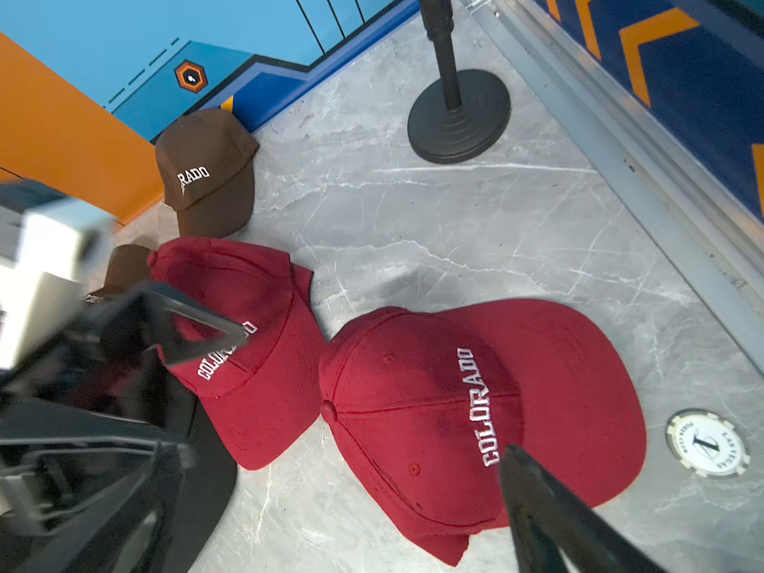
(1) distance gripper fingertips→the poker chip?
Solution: about 28.9 centimetres
